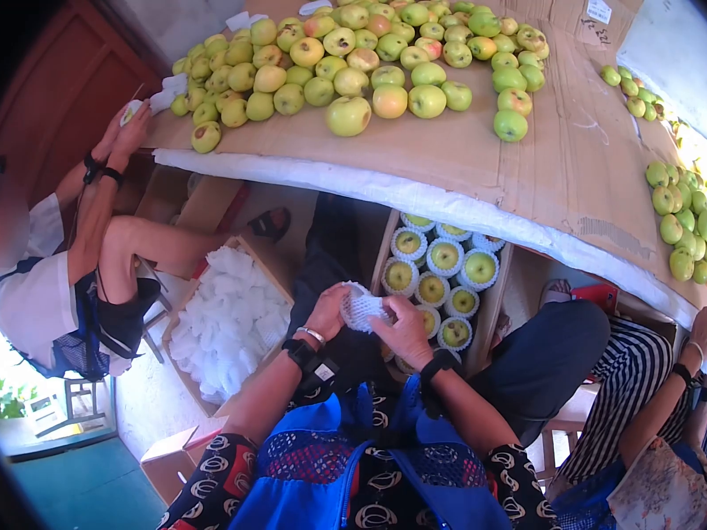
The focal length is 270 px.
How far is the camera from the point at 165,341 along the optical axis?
603 millimetres

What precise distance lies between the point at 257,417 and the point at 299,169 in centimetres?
38.8

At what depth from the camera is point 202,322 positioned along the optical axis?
579 mm

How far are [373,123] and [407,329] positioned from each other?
1.135ft

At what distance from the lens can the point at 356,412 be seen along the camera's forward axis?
320mm

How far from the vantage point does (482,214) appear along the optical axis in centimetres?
36.8

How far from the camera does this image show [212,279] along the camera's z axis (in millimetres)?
595

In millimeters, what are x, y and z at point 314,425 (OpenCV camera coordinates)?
(-46, 174, 257)

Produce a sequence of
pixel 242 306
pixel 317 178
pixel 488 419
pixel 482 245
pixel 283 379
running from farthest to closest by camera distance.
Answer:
pixel 242 306, pixel 482 245, pixel 317 178, pixel 283 379, pixel 488 419

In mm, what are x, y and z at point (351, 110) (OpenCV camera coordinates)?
(-7, -238, 371)

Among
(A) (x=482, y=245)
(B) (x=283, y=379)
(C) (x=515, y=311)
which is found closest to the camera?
(B) (x=283, y=379)

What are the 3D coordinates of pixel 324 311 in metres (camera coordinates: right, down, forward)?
(-0.047, 0.074, 0.431)

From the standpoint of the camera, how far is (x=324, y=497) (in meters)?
0.160

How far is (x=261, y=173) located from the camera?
450 millimetres

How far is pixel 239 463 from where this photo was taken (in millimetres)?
223

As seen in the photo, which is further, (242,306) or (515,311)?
(515,311)

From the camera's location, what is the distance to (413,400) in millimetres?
313

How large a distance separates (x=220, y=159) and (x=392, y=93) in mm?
349

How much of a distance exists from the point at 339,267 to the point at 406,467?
1.315ft

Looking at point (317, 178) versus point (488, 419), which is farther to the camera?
point (317, 178)

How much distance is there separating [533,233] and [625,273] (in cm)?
22.2

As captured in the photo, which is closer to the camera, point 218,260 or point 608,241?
point 608,241

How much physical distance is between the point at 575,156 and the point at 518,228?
223 millimetres
